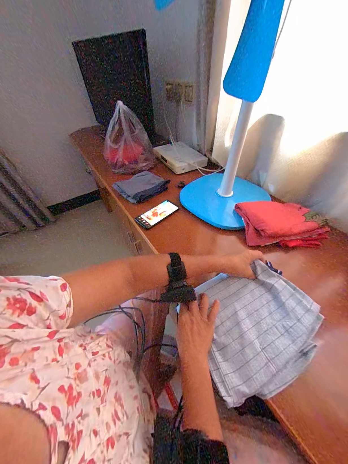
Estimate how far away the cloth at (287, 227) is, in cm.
51.7
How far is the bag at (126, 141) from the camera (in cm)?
74.1
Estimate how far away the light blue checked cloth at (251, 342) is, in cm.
34.2
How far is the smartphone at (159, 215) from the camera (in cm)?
60.2
